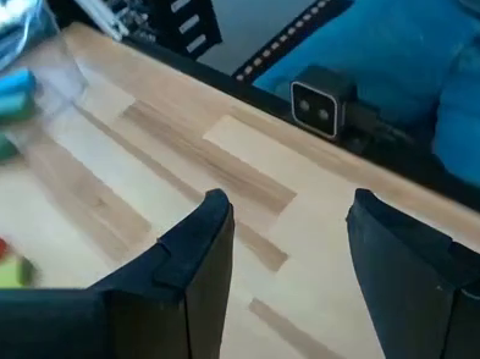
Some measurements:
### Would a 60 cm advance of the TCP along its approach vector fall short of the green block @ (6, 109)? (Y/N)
N.

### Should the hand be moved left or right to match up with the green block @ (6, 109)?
Left.

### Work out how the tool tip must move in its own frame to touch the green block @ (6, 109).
27.8 cm left / 5.6 cm down / 31.5 cm forward.

